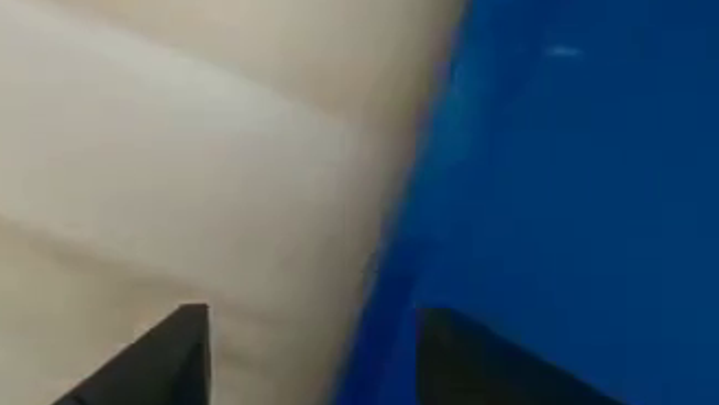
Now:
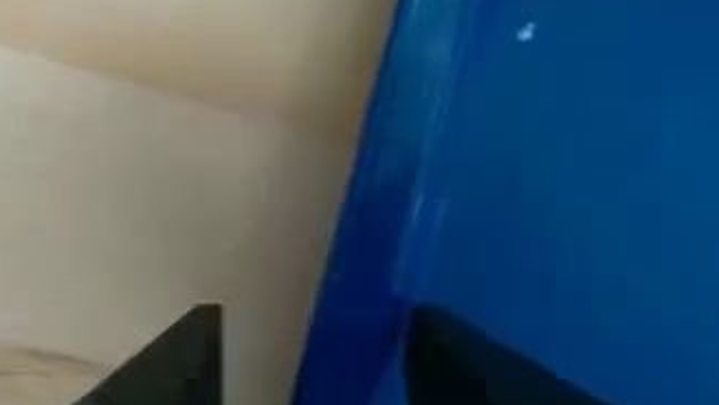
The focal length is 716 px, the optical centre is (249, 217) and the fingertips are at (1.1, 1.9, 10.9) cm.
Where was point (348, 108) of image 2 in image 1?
[413, 117]
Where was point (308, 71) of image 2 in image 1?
[385, 86]
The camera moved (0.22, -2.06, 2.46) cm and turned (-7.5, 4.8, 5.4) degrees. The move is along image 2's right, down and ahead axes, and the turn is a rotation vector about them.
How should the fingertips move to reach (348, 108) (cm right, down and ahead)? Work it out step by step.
Same point in image 1: (413, 117)
Lens distortion: small
With the camera's turn undone = (413, 117) rotated by (7.5, -4.8, -5.4) degrees = (340, 9)
Parallax in y = 9 - 108 = -99 px
Pixels from centre = 9 - 217 = -208 px
Depth = (focal length * move down - pixels from centre * move ahead) / parallax = (716 * (-2.06) - (-208) * 2.46) / (-99) = (-1474.96 - (-511.68)) / (-99) = -963.28 / (-99) = 9.7 cm
Right of the camera = (x - centre x) * depth / focal length = (348 - 249) * 9.7 / 716 = 1.3 cm
Down from the camera = (y - centre y) * depth / focal length = (108 - 217) * 9.7 / 716 = -1.5 cm
Offset = (right, down, depth) - fingertips = (1.3, -1.5, 9.7) - (1.1, 1.9, 10.9) = (0.2, -3.4, -1.2) cm
If I closed now, would that point be between the fingertips? no
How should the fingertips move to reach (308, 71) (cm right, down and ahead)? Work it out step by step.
Same point in image 1: (385, 86)
Lens distortion: small
With the camera's turn undone = (385, 86) rotated by (7.5, -4.8, -5.4) degrees = (310, -21)
Parallax in y = -21 - 71 = -92 px
Pixels from centre = -21 - 217 = -238 px
Depth = (focal length * move down - pixels from centre * move ahead) / parallax = (716 * (-2.06) - (-238) * 2.46) / (-92) = (-1474.96 - (-585.48)) / (-92) = -889.48 / (-92) = 9.7 cm
Right of the camera = (x - centre x) * depth / focal length = (308 - 249) * 9.7 / 716 = 0.8 cm
Down from the camera = (y - centre y) * depth / focal length = (71 - 217) * 9.7 / 716 = -2.0 cm
Offset = (right, down, depth) - fingertips = (0.8, -2.0, 9.7) - (1.1, 1.9, 10.9) = (-0.3, -3.9, -1.2) cm
If I closed now, would that point be between the fingertips? no
